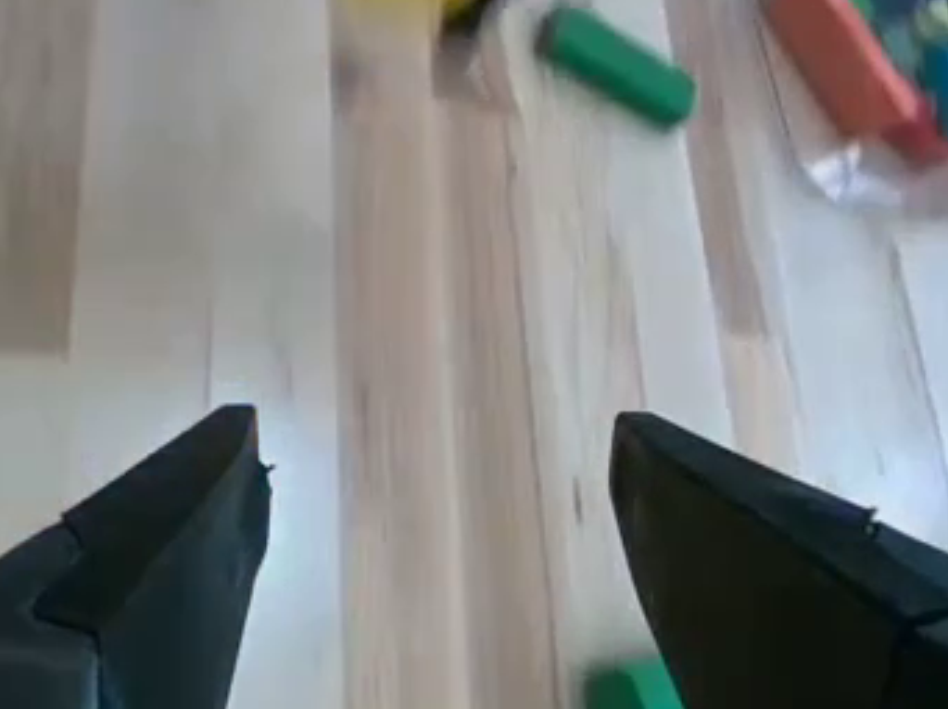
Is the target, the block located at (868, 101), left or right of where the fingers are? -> right
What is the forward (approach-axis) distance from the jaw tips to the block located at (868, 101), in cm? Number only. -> 35.0
